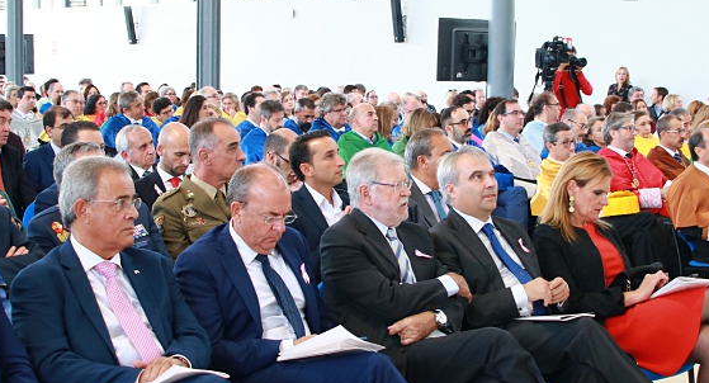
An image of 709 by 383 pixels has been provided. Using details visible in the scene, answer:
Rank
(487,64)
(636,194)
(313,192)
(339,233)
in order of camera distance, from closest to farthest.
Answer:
(339,233) < (313,192) < (636,194) < (487,64)

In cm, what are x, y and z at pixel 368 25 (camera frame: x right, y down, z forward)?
(23, -267, 1840)

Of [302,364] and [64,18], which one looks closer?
[302,364]

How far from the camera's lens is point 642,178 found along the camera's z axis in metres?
7.22

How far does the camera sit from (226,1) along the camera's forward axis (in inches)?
831

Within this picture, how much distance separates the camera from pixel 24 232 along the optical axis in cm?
447

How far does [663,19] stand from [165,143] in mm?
10993

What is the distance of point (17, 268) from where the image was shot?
3.86m

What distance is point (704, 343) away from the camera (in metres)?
4.07

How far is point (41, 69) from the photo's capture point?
81.9 feet

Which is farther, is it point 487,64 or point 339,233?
point 487,64

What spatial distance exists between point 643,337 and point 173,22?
18.4m

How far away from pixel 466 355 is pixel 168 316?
912 mm

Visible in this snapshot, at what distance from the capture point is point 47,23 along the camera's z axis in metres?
24.5

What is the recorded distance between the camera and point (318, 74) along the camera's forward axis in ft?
63.1

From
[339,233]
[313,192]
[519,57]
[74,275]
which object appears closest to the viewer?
[74,275]

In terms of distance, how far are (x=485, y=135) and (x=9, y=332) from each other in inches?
253

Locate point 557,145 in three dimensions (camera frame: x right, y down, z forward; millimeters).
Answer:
(1201, -274, 6706)

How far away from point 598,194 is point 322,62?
1512 cm

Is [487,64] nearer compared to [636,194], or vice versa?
[636,194]

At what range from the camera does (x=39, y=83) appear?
25.3 metres

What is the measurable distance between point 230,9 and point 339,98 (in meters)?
12.4

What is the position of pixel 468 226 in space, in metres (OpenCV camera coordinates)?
(0.41, 0.13, 4.12)
